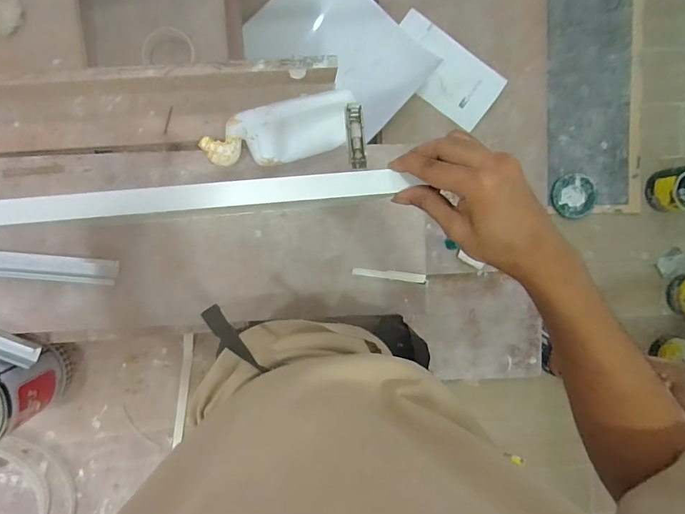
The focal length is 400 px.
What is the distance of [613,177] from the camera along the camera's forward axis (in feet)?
5.192

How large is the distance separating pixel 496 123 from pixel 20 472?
173.9cm

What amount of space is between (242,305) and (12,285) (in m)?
0.409

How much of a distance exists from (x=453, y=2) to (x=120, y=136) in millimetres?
1271

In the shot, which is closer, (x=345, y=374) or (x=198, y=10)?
(x=345, y=374)

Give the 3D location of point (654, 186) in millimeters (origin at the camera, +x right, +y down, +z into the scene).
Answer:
(1153, -260, 1566)

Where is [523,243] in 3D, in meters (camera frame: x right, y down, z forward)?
(0.139, -0.010, 0.319)

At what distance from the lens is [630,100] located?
1558mm

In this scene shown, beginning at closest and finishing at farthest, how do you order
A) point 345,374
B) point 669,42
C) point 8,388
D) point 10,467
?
1. point 345,374
2. point 8,388
3. point 10,467
4. point 669,42

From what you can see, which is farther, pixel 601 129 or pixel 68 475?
pixel 601 129

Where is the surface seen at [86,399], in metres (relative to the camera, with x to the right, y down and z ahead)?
(-0.574, 0.318, 0.849)

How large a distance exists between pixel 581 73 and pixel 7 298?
6.161 ft

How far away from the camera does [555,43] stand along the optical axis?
1.544 meters

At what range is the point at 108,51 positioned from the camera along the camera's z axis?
0.681m

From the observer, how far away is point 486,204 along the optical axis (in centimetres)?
31.1

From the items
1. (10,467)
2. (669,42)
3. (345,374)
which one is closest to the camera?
(345,374)

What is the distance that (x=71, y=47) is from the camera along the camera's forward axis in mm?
650

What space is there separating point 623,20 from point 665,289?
3.385 ft

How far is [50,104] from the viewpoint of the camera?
643 millimetres

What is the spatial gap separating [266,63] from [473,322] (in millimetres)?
1253

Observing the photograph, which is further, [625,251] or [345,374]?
[625,251]

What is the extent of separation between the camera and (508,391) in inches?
61.89

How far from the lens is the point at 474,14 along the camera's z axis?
1424 mm
